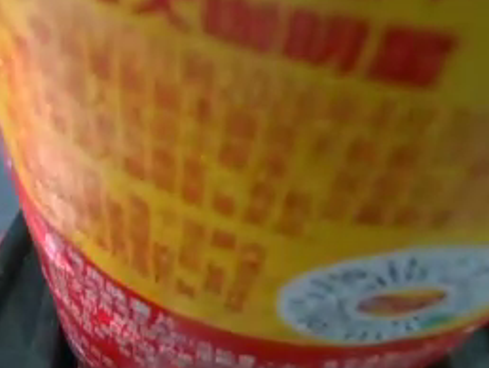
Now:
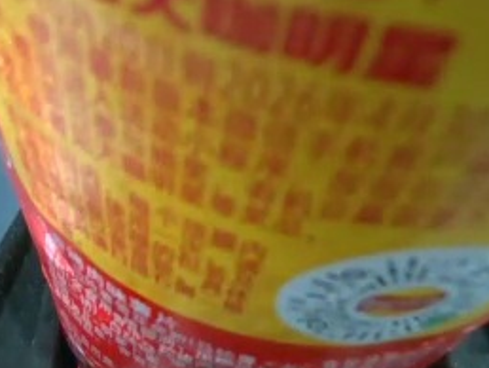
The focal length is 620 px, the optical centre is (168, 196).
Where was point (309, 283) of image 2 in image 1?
on the gripper
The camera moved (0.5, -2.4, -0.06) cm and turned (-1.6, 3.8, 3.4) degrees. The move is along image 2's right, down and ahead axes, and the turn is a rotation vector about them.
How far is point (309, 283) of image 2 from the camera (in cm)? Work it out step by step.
Same point in image 1: it moves with the camera, so can't triangulate
Estimated depth ~ 5.1 cm
